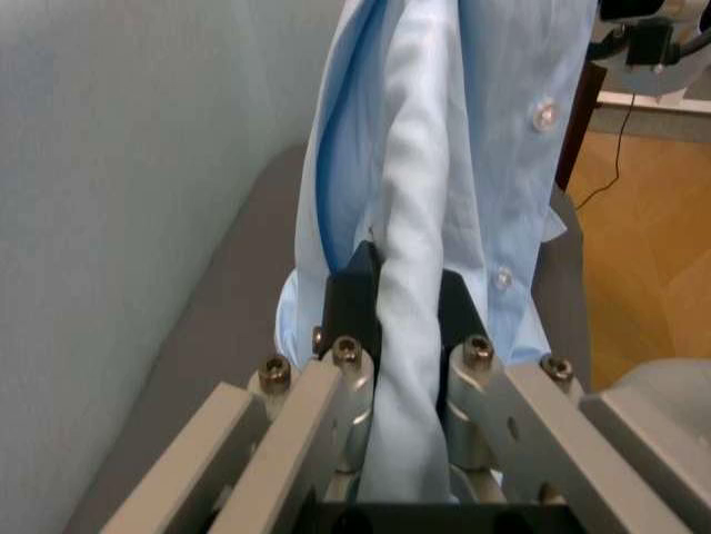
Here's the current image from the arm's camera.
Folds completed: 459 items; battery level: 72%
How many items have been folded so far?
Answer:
So far, 459 items have been folded.
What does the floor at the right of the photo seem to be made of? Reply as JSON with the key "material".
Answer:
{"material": "wood"}
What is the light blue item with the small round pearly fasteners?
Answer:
It is a light blue button-up shirt.
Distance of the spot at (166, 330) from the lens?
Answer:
23 in
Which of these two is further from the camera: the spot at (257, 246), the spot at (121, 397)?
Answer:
The spot at (257, 246)
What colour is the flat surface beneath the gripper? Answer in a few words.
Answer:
A dark grey-brown surface
